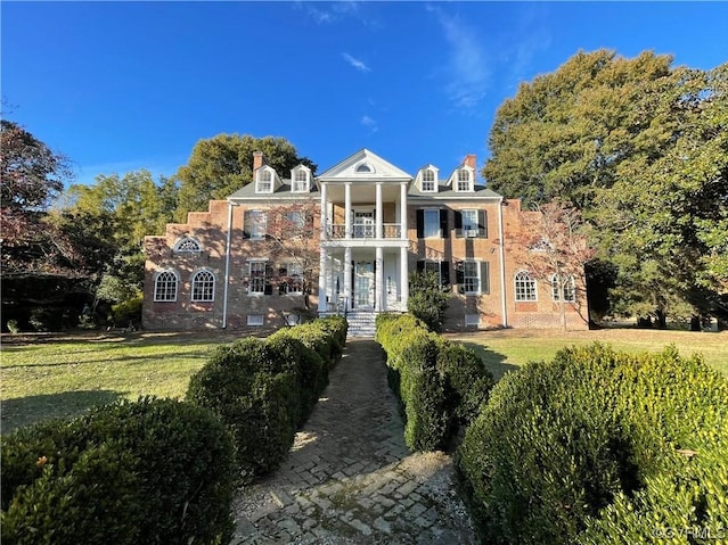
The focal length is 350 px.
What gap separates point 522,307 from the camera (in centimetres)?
1961

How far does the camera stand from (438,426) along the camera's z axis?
4272 millimetres

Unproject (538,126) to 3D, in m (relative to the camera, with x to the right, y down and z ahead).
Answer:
(13.53, -11.32, 27.10)

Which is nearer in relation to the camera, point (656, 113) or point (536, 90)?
point (656, 113)

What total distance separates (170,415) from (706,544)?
2.60 meters

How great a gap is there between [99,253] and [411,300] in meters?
16.7

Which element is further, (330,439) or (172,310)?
(172,310)

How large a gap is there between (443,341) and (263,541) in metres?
3.54

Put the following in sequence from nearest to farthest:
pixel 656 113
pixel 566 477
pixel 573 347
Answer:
pixel 566 477, pixel 573 347, pixel 656 113

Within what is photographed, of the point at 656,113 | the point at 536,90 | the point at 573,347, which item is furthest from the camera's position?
the point at 536,90

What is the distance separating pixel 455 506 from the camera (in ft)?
10.8

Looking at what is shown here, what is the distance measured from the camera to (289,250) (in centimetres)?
1949

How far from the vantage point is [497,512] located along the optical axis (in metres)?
2.32

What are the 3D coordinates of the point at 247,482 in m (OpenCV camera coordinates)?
(-1.17, 2.13, 3.54)

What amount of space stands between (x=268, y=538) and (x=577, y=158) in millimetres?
28384

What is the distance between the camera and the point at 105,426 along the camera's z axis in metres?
1.86

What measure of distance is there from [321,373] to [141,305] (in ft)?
61.8

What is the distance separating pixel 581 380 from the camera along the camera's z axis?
2597 mm

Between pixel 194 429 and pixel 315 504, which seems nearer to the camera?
pixel 194 429

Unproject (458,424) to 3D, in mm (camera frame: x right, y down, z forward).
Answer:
(1228, 1980, 4533)

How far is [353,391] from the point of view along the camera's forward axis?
704 cm

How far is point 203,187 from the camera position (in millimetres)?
31369

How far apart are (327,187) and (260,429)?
1669 cm
